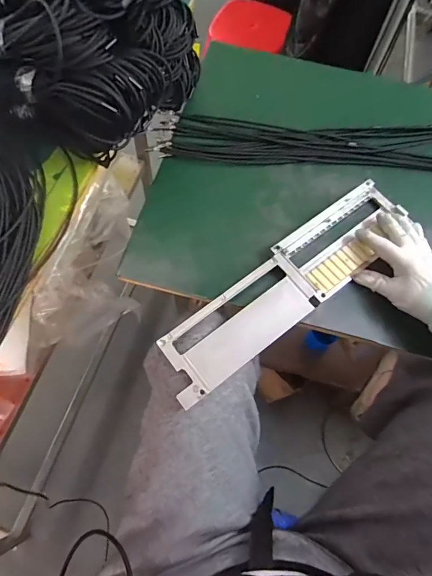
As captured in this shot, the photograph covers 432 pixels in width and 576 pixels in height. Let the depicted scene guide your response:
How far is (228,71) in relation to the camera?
0.77 meters

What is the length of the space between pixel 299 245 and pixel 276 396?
0.65m

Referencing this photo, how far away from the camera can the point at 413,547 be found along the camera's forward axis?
0.43 meters

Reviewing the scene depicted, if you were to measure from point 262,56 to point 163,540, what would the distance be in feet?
2.69

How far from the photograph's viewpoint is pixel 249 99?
2.568ft

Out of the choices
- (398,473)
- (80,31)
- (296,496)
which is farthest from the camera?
(296,496)

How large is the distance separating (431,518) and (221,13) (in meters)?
1.51

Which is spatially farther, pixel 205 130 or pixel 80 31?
pixel 205 130

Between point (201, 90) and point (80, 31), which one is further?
point (201, 90)

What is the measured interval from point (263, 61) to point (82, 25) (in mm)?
440

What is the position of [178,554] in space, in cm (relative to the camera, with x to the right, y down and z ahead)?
(-4.2, 30.5, 42.1)

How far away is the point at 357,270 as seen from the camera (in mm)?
506

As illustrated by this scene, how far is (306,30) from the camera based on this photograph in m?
0.99

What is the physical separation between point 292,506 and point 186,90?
127.6 cm

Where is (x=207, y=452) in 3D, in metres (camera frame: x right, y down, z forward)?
(-0.010, 0.195, 0.437)

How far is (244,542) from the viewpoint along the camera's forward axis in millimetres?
438

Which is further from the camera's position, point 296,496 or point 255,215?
point 296,496

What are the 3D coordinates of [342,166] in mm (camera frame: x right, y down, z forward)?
(204, -195, 592)

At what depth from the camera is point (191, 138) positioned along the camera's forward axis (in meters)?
0.58

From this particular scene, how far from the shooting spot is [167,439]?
0.44 metres

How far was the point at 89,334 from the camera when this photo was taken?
1093 millimetres

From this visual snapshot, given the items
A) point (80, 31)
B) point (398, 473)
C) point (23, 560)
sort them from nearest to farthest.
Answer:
point (80, 31), point (398, 473), point (23, 560)

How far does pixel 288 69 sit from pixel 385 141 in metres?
0.25
